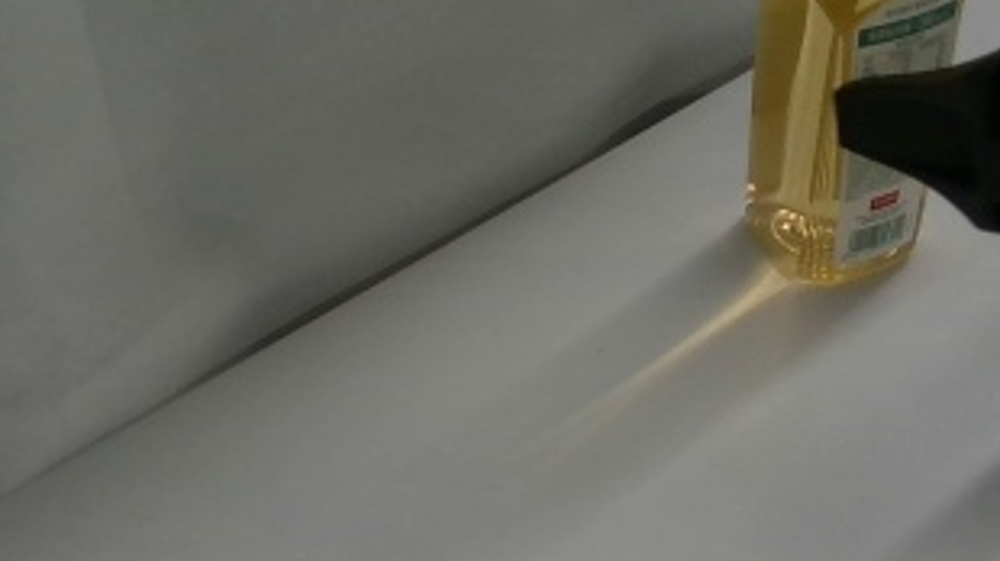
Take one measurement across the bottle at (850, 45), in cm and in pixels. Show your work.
Actual size: about 6.3 cm
Opposite edges: (760, 38), (949, 54)
Size in pixels = sqrt((949 - 760)^2 + (54 - 38)^2) = 190 px
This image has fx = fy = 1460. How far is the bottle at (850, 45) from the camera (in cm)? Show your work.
Distance = focal length * actual size / size in pixels = 1460 * 6.3 / 190 = 48.4 cm
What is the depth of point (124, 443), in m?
0.551
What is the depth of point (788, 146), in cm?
51.9
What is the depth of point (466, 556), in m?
0.491
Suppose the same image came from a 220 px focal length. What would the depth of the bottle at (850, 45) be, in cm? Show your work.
Distance = focal length * actual size / size in pixels = 220 * 6.3 / 190 = 7.3 cm
